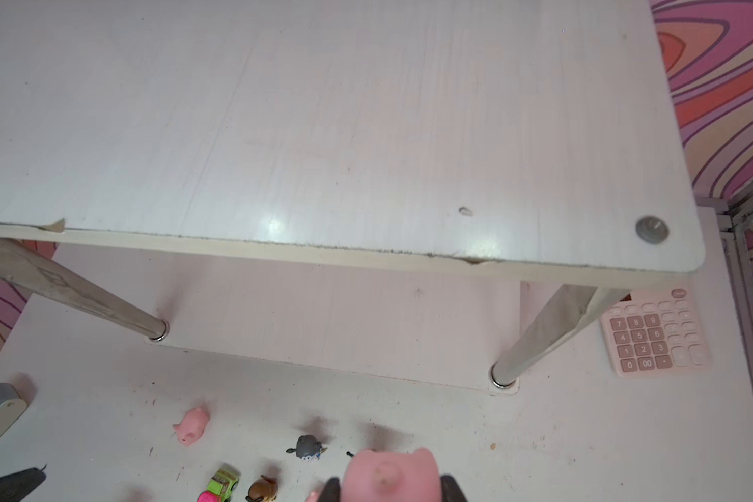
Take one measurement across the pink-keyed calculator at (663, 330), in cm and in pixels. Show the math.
Actual span ≈ 12.5 cm
Endpoints: (605, 339), (700, 325)
Apparent span = √((700 − 605)² + (339 − 325)²) = 96 px
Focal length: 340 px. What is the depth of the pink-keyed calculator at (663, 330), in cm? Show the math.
Depth = focal length × actual span / apparent span = 340 × 12.5 / 96 = 44.3 cm
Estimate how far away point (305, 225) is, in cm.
16.5
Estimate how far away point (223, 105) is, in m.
0.207
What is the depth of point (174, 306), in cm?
48.9
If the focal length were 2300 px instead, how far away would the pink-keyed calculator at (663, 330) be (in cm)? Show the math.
Depth = focal length × actual span / apparent span = 2300 × 12.5 / 96 = 299.5 cm
